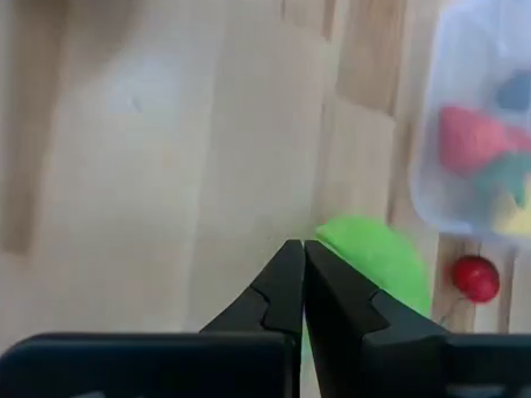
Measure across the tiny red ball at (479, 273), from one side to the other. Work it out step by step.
True size ≈ 2.1 cm
Opposite edges: (460, 293), (491, 262)
Size in the image = √((491 − 460)² + (293 − 262)²) = 44 px
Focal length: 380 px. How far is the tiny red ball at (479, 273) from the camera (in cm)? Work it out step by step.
Depth = focal length × true size ÷ size in the image = 380 × 2.1 ÷ 44 = 18.1 cm
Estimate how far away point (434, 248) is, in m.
0.18
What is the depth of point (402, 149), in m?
0.17
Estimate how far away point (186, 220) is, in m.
0.11
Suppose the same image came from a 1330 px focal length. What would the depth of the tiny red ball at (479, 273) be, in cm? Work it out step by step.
Depth = focal length × true size ÷ size in the image = 1330 × 2.1 ÷ 44 = 63.5 cm
